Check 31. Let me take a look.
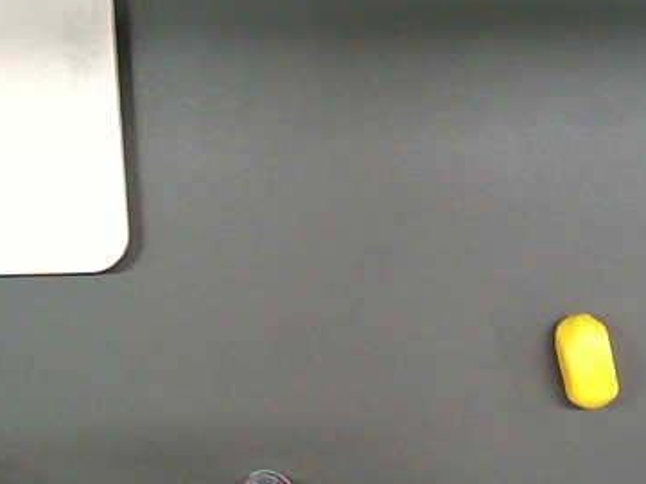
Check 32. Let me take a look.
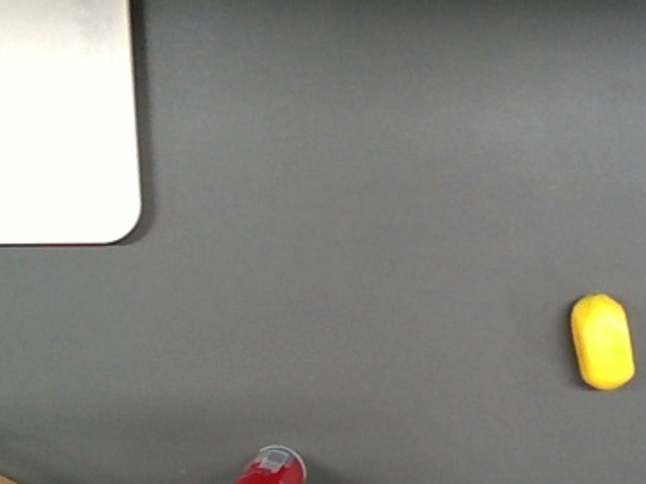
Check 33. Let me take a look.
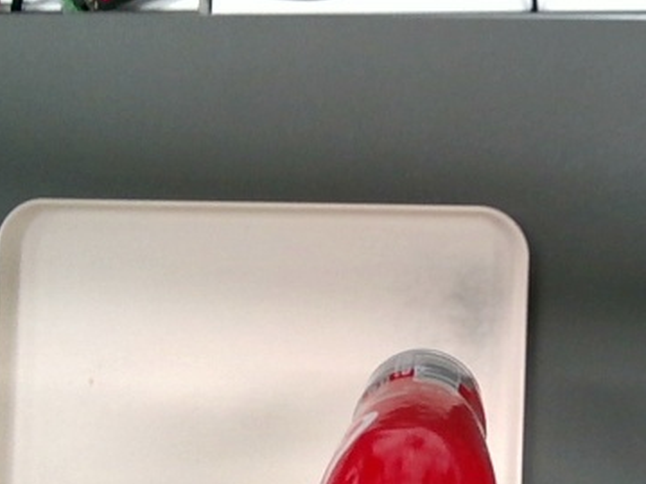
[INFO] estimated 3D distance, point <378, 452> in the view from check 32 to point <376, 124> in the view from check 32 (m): 0.292
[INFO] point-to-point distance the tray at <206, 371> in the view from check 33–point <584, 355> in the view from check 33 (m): 0.258
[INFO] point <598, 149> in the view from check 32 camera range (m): 0.568
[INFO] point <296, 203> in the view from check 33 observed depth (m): 0.488
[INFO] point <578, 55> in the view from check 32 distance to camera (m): 0.567
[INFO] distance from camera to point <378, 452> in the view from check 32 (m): 0.617
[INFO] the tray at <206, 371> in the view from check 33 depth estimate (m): 0.493
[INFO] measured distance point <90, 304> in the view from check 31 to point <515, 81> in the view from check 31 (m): 0.426
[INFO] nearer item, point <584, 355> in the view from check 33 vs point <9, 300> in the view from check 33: point <584, 355> in the view from check 33
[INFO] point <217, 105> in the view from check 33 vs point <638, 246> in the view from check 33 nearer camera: point <638, 246> in the view from check 33
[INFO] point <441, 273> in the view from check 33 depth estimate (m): 0.459
